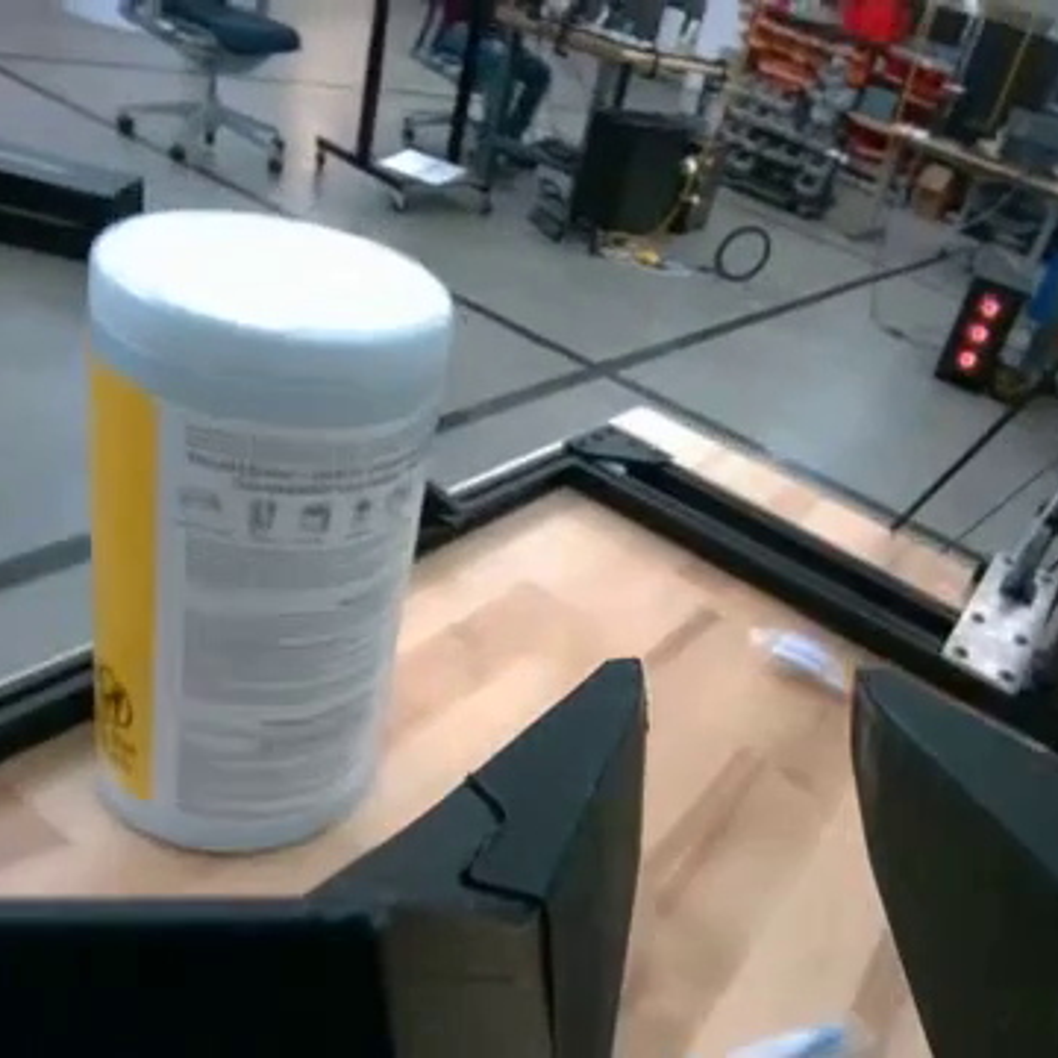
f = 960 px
Q1. What gripper opening do I need for the white cylinder @ (265, 530)?
A1. 9.8 cm

Q2. What's the real length of the white cylinder @ (265, 530), longest dimension?
A2. 22.9 cm

Q3. Which one's further back, the wooden table @ (715, 733) or the white cylinder @ (265, 530)?
A3. The wooden table

